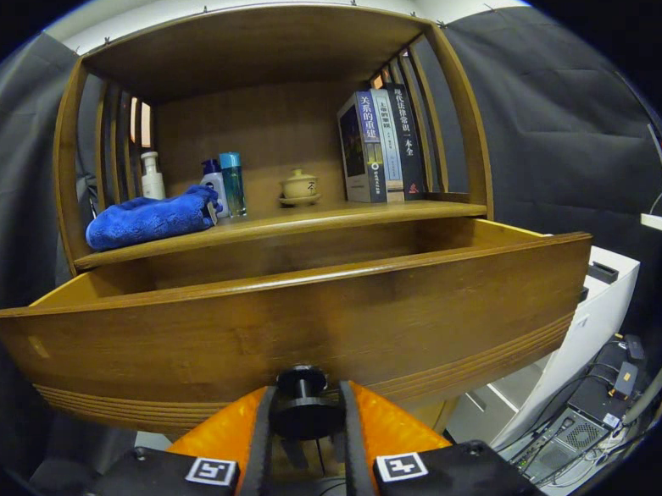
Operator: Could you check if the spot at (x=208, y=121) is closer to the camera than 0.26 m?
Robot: no
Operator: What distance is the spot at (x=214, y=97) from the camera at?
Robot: approximately 0.561 m
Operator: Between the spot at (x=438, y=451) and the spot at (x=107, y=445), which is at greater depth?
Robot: the spot at (x=107, y=445)
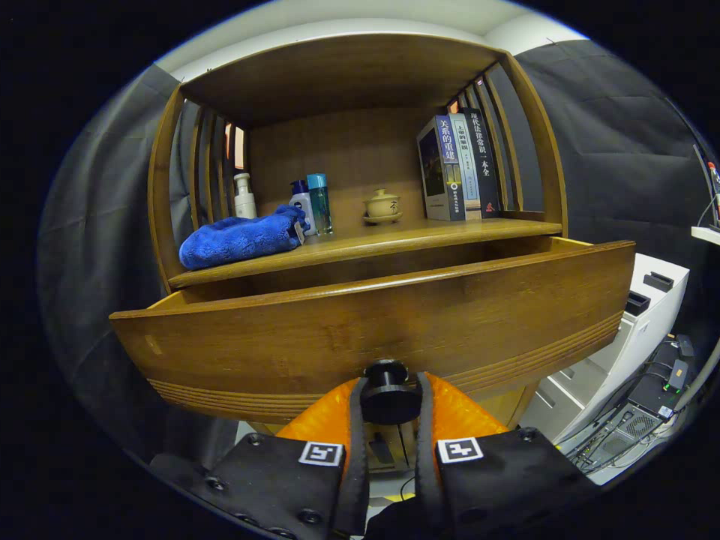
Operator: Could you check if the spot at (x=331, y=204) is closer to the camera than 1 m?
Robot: yes
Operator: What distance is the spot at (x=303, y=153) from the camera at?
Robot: approximately 0.572 m
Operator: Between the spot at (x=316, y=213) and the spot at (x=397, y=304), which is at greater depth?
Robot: the spot at (x=316, y=213)
